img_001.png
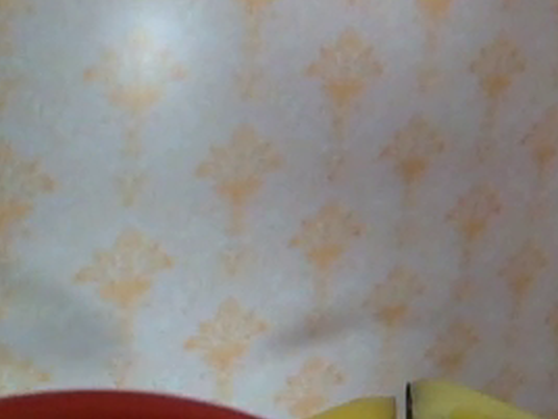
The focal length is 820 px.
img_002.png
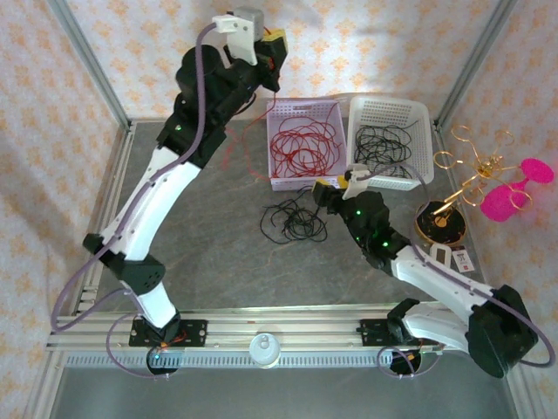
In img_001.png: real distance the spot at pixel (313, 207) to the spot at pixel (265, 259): 4.8 centimetres
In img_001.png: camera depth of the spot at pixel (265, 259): 56.9 centimetres
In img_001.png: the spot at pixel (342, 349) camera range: 63.3 centimetres
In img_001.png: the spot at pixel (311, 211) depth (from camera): 57.3 centimetres
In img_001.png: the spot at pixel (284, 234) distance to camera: 56.7 centimetres
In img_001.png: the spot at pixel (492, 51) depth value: 60.2 centimetres
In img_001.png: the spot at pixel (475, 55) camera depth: 59.5 centimetres
